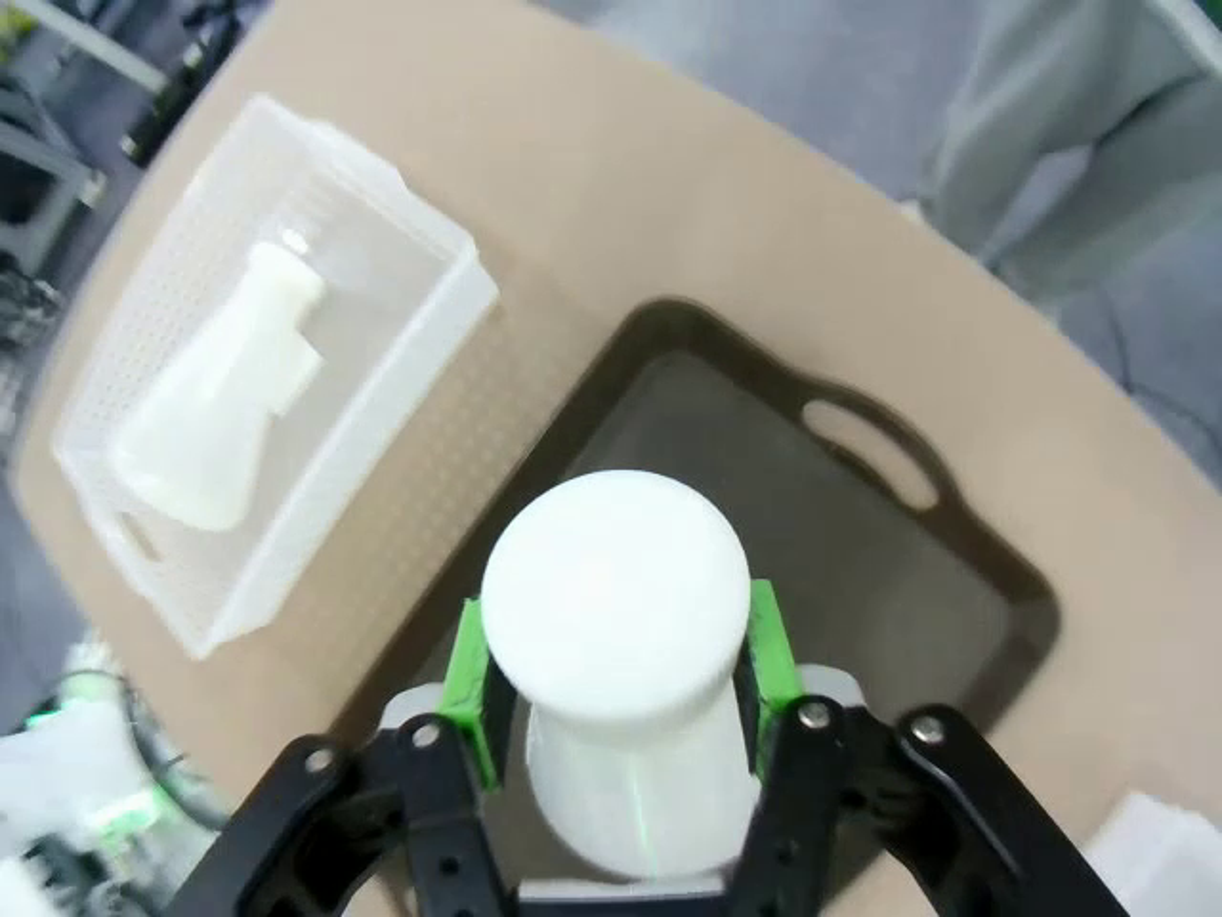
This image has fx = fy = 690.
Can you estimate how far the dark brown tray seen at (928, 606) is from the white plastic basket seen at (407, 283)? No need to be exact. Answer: approx 36 cm
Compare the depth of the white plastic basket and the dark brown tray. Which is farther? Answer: The white plastic basket is further.
